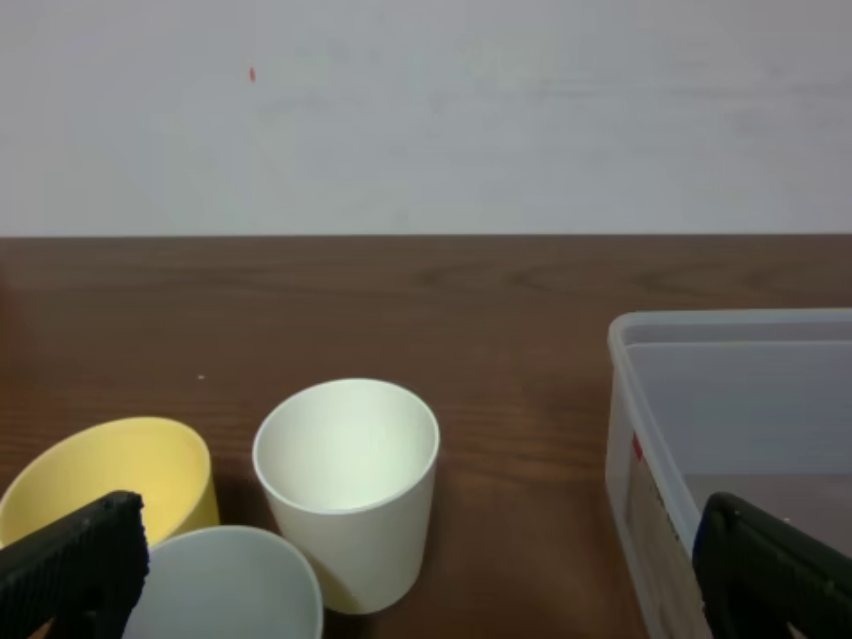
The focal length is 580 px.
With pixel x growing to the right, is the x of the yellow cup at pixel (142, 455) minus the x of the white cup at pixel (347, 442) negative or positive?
Negative.
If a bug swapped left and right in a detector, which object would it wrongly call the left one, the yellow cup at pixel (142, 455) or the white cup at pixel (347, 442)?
The white cup.
